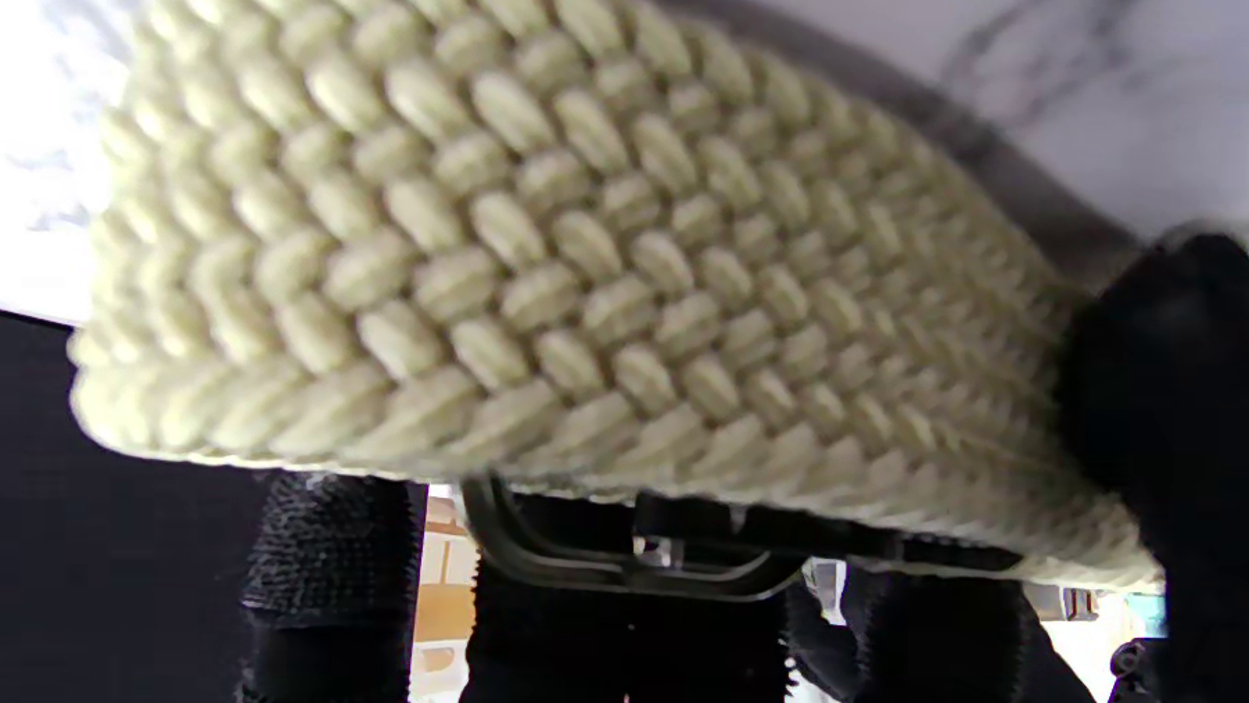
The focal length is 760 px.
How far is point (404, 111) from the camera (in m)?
0.051
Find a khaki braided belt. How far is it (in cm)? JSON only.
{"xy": [516, 241], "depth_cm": 5.2}
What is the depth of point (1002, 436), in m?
0.071
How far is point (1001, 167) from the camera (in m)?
0.074
